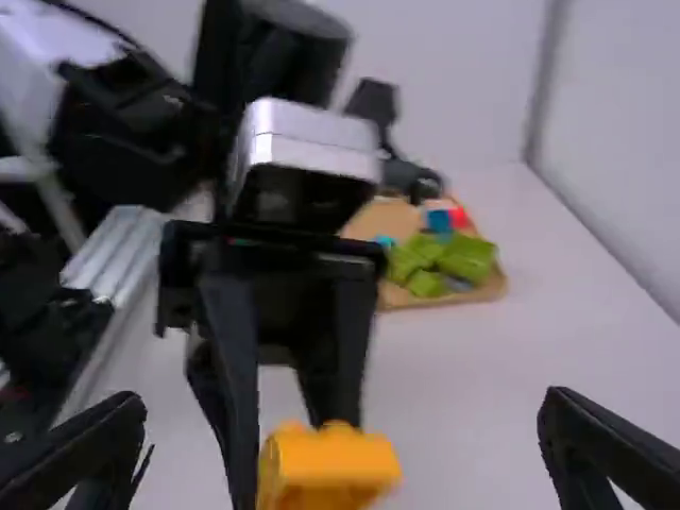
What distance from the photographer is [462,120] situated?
31.49 inches

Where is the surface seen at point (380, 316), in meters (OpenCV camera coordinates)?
(0.050, 0.071, 0.532)

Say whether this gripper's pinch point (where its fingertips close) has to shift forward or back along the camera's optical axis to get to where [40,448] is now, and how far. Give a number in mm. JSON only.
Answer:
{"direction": "back", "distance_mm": 29}

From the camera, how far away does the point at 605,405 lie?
0.41 meters

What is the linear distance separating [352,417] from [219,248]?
81 millimetres

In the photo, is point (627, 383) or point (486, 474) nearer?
point (486, 474)

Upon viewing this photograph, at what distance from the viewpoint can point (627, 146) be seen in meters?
0.58

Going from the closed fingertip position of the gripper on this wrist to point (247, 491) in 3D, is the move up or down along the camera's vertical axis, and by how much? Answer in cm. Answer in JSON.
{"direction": "down", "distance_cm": 3.5}

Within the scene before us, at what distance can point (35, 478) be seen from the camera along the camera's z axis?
63mm

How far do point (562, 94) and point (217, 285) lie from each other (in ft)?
2.58

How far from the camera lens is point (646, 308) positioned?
50.6 cm

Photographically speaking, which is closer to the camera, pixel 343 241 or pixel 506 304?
pixel 343 241

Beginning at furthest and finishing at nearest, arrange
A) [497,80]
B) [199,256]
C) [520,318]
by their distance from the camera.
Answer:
[497,80] → [520,318] → [199,256]

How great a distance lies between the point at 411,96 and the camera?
0.77 meters

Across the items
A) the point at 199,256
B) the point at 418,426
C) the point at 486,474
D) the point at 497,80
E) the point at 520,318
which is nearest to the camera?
the point at 199,256

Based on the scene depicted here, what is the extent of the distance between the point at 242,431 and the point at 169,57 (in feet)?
2.50

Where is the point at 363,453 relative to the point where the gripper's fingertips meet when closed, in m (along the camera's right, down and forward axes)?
(0.005, 0.016, 0.015)

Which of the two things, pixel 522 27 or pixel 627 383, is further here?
pixel 522 27

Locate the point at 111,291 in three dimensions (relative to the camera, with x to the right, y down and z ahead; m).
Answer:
(-0.310, 0.043, 0.557)

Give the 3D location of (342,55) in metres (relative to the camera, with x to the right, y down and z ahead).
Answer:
(0.001, -0.096, 0.195)

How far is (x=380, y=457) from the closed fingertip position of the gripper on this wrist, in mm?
25

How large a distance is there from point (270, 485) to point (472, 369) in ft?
1.27

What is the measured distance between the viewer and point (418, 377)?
453mm

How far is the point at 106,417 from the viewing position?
0.265 feet

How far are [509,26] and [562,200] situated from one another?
0.32 meters

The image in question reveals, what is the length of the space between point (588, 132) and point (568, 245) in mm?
200

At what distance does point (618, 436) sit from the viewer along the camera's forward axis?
0.07 m
